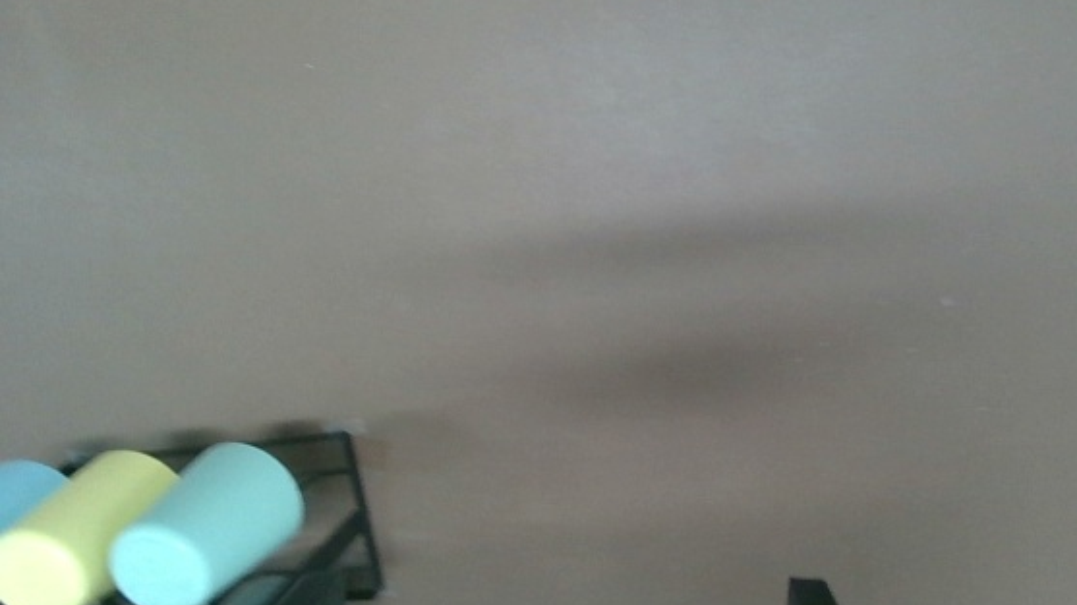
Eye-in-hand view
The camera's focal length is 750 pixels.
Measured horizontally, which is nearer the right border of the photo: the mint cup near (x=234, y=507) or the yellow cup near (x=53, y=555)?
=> the mint cup
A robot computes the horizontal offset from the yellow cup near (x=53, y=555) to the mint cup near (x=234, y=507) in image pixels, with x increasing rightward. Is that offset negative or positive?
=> positive
